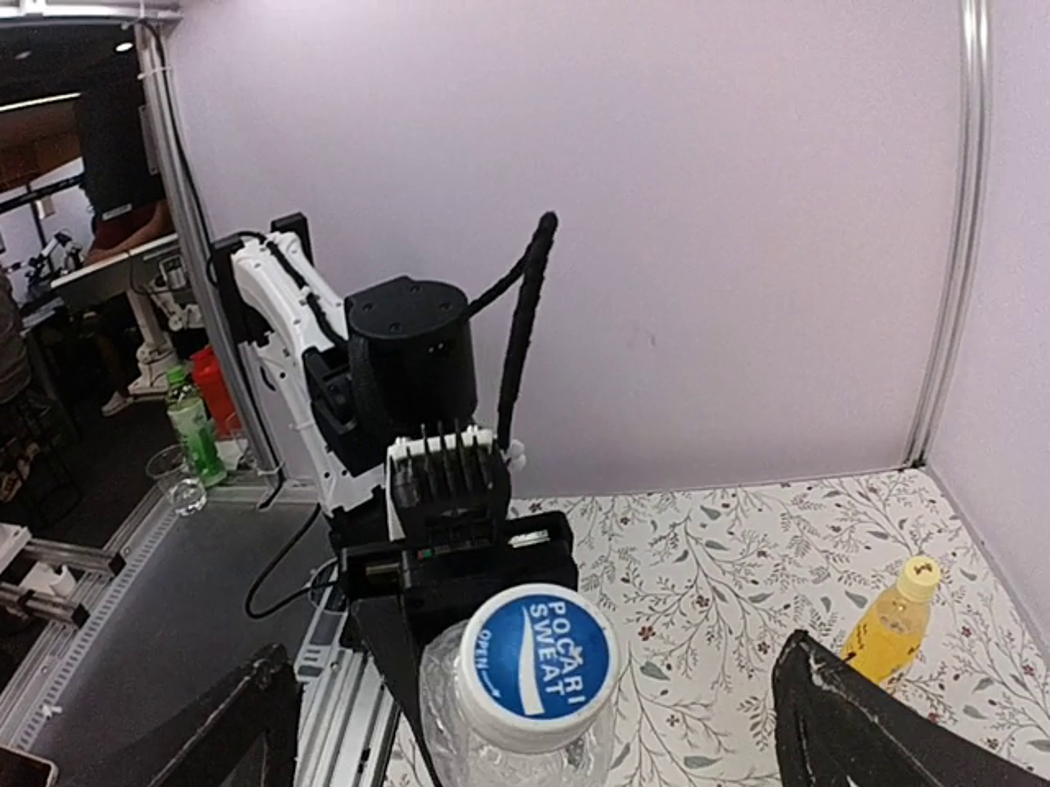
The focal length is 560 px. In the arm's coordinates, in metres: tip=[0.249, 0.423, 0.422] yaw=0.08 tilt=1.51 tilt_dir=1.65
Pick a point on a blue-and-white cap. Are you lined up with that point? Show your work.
Blue-and-white cap: at (535, 663)
Where the gripper would land if lowered straight down: (534, 677)
Offset right in the image: about 0.000 m
Offset up in the image: about 0.000 m
Image right, in the arm's axes = (cos(yaw), sin(yaw)) = (cos(0.08), sin(0.08)) = (0.997, 0.080)
Image up, in the arm's axes = (-sin(yaw), cos(yaw)) = (-0.080, 0.997)
Move = offset right * image right + offset up * image up = 0.000 * (0.997, 0.080) + 0.000 * (-0.080, 0.997) = (0.000, 0.000) m
Goal = tip + move = (0.249, 0.423) + (0.000, 0.000) = (0.249, 0.423) m
Length of the move = sqrt(0.000^2 + 0.000^2) = 0.000 m
Lined up (within 0.02 m)? 0.000 < 0.02, so yes
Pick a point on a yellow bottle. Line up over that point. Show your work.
Yellow bottle: at (891, 623)
Where the gripper would land if lowered straight down: (534, 677)
Offset right in the image: about 0.236 m
Offset up in the image: about 0.141 m
Image right, in the arm's axes = (cos(yaw), sin(yaw)) = (cos(0.08), sin(0.08)) = (0.997, 0.080)
Image up, in the arm's axes = (-sin(yaw), cos(yaw)) = (-0.080, 0.997)
Move = offset right * image right + offset up * image up = 0.236 * (0.997, 0.080) + 0.141 * (-0.080, 0.997) = (0.224, 0.159) m
Goal = tip + move = (0.249, 0.423) + (0.224, 0.159) = (0.473, 0.582) m
Length of the move = sqrt(0.224^2 + 0.159^2) = 0.275 m
Already lined up (within 0.02 m)? 0.275 >= 0.02, so no
